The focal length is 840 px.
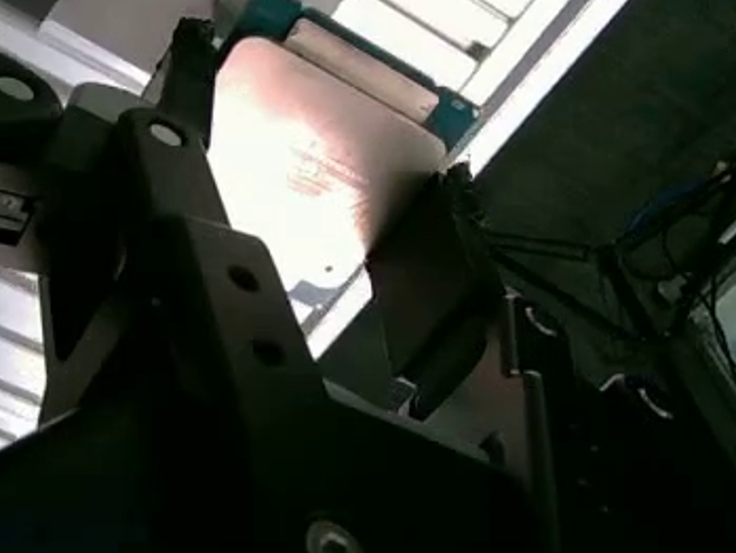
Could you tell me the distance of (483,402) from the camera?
0.364ft

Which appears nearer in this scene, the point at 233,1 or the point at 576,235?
the point at 233,1

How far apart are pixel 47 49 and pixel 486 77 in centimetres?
20.8

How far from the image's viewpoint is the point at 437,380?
13.0 cm

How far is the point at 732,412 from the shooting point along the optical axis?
4.026 ft

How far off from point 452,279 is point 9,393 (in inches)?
17.12

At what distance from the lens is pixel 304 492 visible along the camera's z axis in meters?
0.067

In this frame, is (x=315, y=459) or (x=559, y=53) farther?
(x=559, y=53)

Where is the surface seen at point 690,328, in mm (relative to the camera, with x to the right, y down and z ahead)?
(448, 69, 1255)

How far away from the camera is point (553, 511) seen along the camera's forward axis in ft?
0.274

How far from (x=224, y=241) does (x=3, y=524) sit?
38mm

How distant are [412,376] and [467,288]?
1.7 centimetres

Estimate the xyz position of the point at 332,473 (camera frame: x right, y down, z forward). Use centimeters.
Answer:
(-0.3, 1.6, 7.0)

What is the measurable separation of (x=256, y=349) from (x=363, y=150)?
0.235 ft

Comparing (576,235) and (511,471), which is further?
(576,235)

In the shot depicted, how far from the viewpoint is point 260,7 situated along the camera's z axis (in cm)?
12.9

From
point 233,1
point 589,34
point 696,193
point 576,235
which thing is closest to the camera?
point 233,1

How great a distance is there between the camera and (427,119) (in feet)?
0.471

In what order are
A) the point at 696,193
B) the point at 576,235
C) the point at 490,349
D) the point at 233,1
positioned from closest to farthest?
the point at 490,349, the point at 233,1, the point at 696,193, the point at 576,235

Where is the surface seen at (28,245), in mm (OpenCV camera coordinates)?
(-43, -4, 101)

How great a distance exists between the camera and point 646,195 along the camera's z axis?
147.0 centimetres

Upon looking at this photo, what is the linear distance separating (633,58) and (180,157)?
1333mm

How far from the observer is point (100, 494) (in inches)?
2.62
